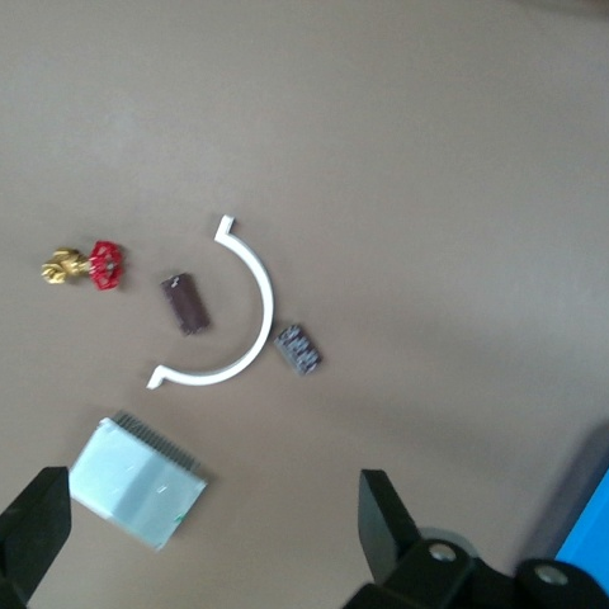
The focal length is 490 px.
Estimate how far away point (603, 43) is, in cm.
45.5
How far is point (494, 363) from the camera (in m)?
0.51
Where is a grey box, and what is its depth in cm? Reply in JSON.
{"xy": [141, 478], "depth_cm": 52.5}
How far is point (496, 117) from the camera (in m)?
0.47
